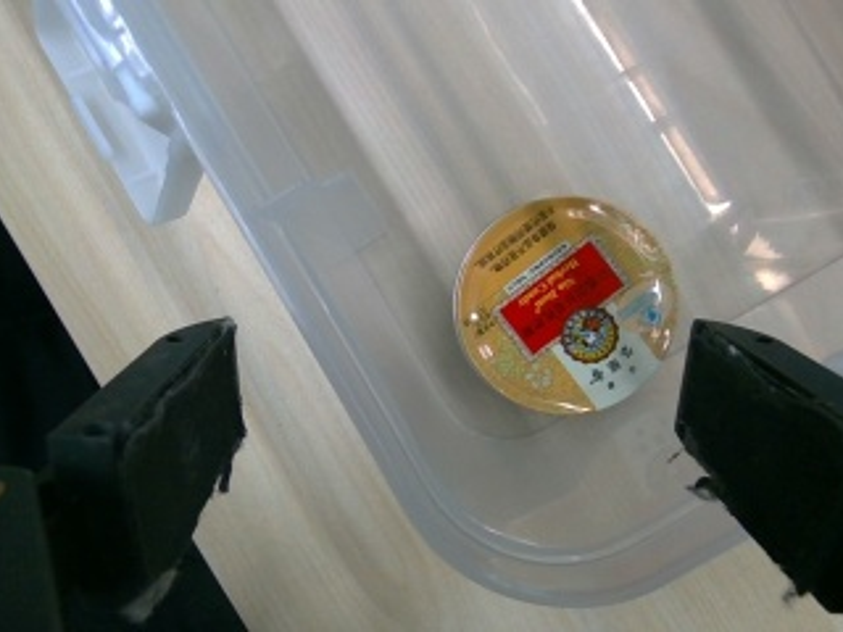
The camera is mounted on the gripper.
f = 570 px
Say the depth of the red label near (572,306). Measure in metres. 0.18 m
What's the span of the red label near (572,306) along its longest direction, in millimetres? 37 mm
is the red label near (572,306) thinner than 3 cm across yes
